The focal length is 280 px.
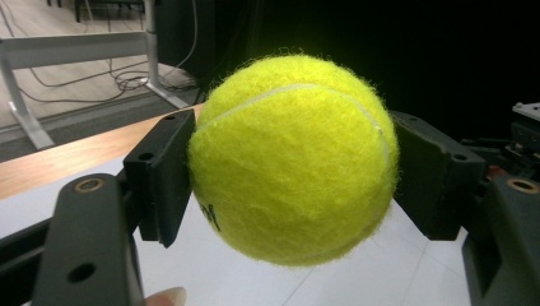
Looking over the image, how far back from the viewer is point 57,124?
1483 mm

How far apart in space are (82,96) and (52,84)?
9.59 inches

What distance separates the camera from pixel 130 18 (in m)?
3.255

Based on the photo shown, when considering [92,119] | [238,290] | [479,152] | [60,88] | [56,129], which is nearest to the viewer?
[238,290]

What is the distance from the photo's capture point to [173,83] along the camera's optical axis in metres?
2.113

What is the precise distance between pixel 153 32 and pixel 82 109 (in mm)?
649

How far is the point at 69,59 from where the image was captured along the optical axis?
4.923ft

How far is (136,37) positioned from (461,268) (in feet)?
6.469

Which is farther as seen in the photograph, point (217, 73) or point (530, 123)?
point (217, 73)

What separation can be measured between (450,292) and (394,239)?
8.0 centimetres

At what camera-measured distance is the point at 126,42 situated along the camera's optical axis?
1.708 m

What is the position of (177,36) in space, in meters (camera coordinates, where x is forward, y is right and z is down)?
(1.888, -0.625, -0.800)

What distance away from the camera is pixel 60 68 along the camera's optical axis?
200.9 centimetres

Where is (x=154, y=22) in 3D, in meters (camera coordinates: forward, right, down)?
(1.753, -0.728, -0.834)

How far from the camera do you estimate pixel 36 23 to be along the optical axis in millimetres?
2614

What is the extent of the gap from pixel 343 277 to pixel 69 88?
2.128 m

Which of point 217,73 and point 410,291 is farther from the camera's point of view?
point 217,73

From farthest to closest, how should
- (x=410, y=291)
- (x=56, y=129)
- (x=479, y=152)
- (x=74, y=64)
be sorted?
(x=74, y=64) → (x=56, y=129) → (x=479, y=152) → (x=410, y=291)

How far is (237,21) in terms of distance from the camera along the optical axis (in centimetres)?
158.0

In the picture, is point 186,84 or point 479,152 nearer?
point 479,152

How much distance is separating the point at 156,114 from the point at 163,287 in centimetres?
166.8

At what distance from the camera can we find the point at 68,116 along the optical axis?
5.114ft

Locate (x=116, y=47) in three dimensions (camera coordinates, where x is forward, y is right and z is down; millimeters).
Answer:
(1670, -927, -640)
